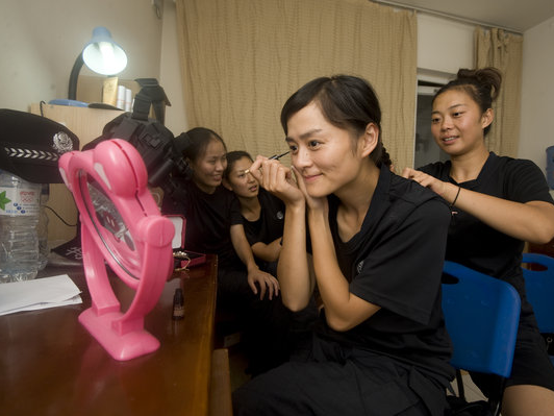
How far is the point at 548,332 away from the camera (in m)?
1.24

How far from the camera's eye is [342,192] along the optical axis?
0.95 m

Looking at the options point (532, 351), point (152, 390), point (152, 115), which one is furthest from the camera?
point (152, 115)

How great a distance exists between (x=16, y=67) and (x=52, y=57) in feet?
0.91

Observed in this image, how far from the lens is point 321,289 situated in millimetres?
796

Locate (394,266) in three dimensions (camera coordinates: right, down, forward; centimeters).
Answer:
(28, 14, 74)

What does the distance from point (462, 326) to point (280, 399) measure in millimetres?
695

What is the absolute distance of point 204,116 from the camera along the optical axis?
8.51 feet

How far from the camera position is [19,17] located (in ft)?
3.76

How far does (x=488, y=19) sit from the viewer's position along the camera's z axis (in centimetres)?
320

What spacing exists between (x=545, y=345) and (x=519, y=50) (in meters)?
3.61

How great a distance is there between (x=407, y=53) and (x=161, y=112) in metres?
2.53

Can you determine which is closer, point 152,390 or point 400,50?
point 152,390

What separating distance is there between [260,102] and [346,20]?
45.0 inches

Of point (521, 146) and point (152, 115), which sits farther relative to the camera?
point (521, 146)

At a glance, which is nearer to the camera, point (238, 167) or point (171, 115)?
point (238, 167)

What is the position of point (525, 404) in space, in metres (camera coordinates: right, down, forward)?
(0.71, 0.56, 0.87)

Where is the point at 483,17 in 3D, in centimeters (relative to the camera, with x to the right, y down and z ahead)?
(214, -198, 317)

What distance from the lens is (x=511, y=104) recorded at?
3322 mm

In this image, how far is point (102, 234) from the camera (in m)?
0.61

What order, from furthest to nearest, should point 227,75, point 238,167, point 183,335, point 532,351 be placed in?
1. point 227,75
2. point 238,167
3. point 532,351
4. point 183,335

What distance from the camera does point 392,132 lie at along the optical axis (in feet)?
9.99

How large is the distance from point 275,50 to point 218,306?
2.18 m
